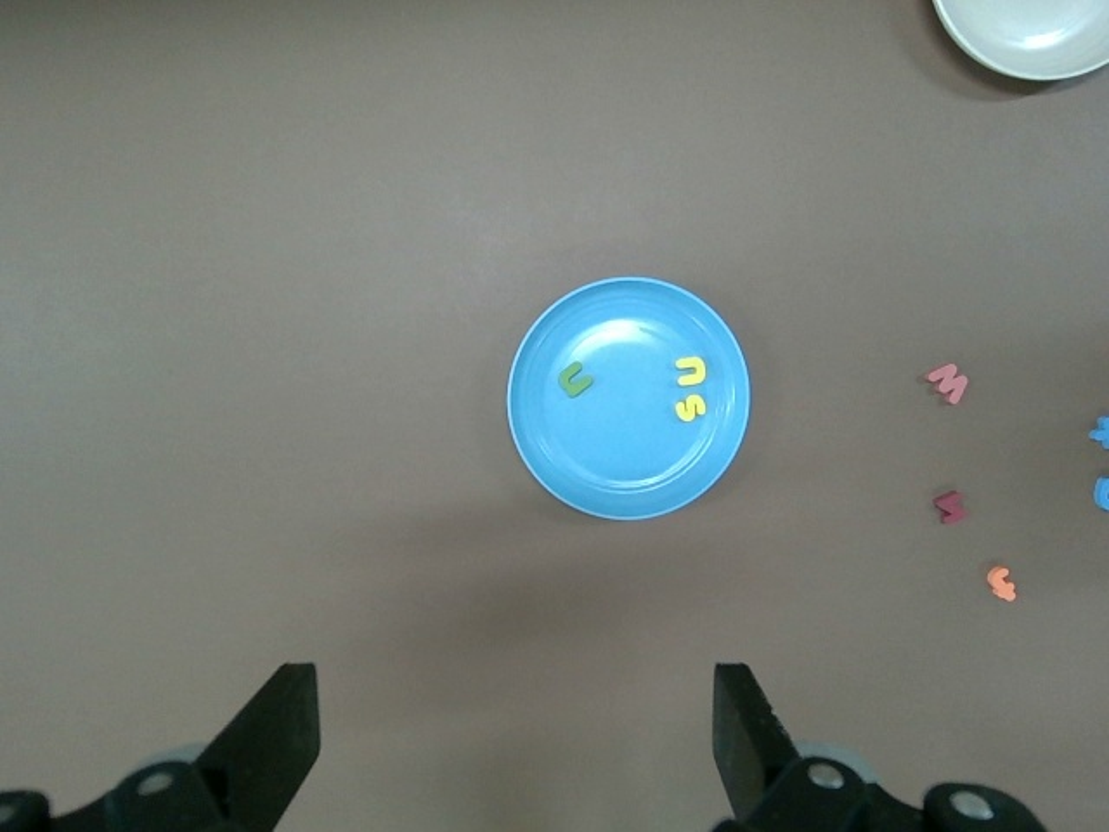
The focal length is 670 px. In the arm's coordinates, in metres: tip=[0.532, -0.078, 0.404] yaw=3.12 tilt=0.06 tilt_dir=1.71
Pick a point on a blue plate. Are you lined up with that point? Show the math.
Blue plate: pixel (607, 470)
Going straight down, the gripper lands at: (543, 428)
Gap right in the image ≈ 0.053 m
Gap up in the image ≈ -0.037 m
Image right, in the arm's axes = (cos(yaw), sin(yaw)) = (cos(3.12), sin(3.12)) = (-1.000, 0.022)
Image up, in the arm's axes = (-sin(yaw), cos(yaw)) = (-0.022, -1.000)
Move = gap right × image right + gap up × image up = 0.053 × (-1.000, 0.022) + (-0.037) × (-0.022, -1.000) = (-0.052, 0.038) m
Goal = tip + move = (0.532, -0.078) + (-0.052, 0.038) = (0.480, -0.040) m
Length of the move = √((-0.052)² + 0.038²) = 0.064 m
Lined up (within 0.02 m)? 0.064 ≥ 0.02, so no
